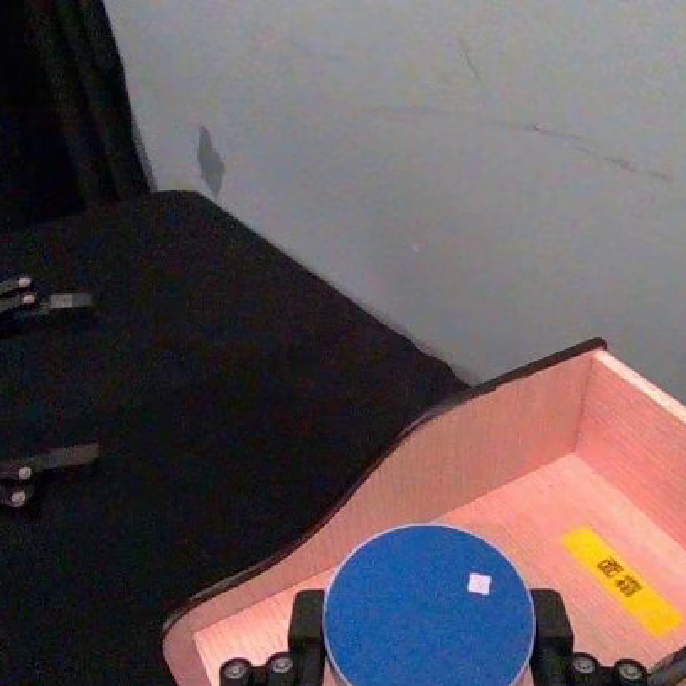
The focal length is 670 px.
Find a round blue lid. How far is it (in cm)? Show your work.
Location: (430, 622)
Edges: (324, 623), (535, 623)
Apparent span = 535 − 324 = 211 px
Real span ≈ 4.6 cm
Depth = focal length × real span / apparent span = 670 × 4.6 / 211 = 14.6 cm
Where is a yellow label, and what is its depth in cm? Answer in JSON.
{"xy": [621, 578], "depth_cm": 24.0}
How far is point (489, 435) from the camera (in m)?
0.253
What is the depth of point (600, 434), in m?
0.269
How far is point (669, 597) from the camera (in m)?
0.233
